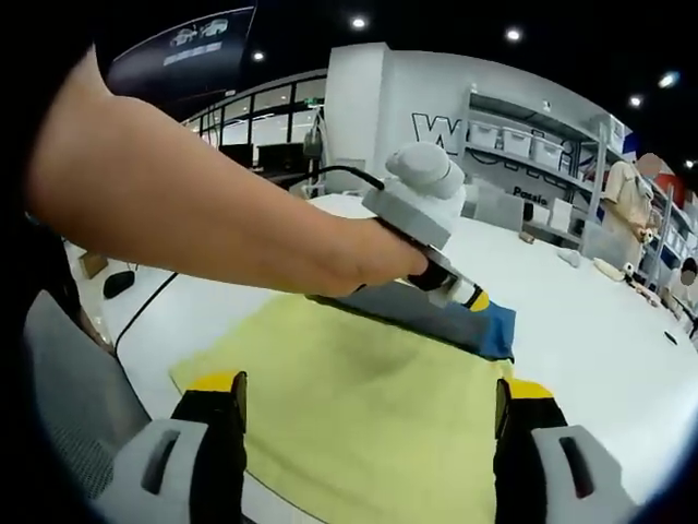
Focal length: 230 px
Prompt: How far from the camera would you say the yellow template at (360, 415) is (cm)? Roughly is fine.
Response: 19

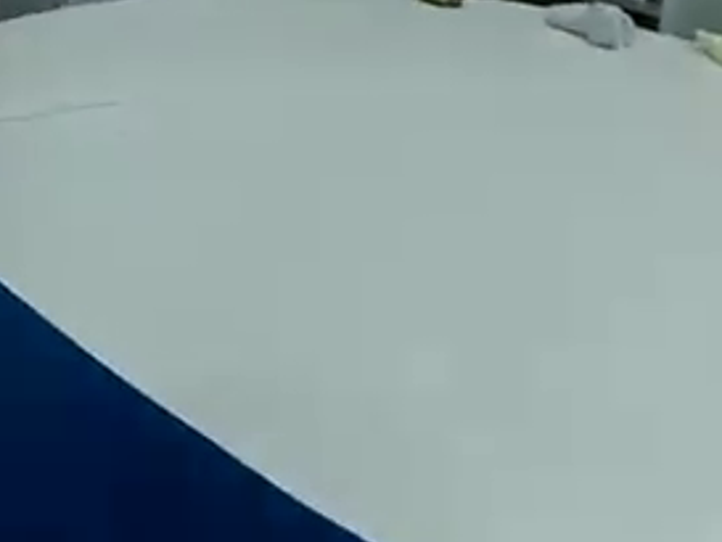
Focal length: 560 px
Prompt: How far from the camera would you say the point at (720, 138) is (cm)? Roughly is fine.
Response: 43

